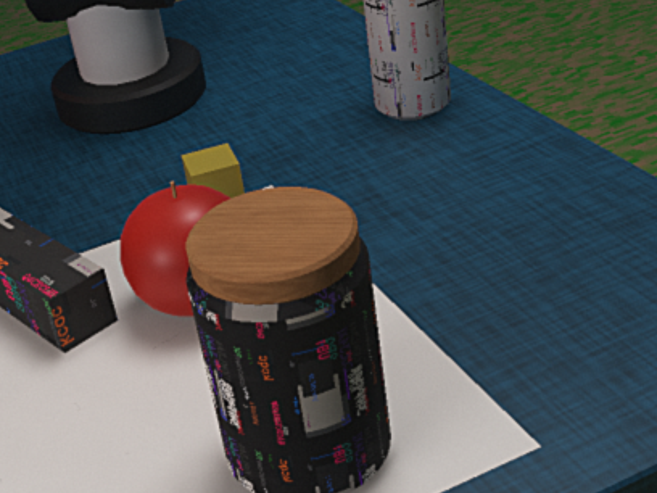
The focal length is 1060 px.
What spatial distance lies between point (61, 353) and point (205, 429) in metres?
0.124

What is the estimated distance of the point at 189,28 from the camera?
3.554 ft

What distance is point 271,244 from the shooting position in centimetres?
46.9

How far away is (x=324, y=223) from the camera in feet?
1.568

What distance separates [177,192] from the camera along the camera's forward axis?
2.089 ft

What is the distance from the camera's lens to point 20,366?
63.8cm

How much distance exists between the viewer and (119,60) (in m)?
0.885

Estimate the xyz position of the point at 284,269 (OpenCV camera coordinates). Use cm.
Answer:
(-1.9, 1.0, 45.1)

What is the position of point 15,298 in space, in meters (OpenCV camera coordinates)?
(-0.198, 0.033, 0.662)

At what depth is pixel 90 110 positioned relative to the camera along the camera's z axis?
88.2 cm

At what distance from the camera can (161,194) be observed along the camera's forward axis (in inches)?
25.21
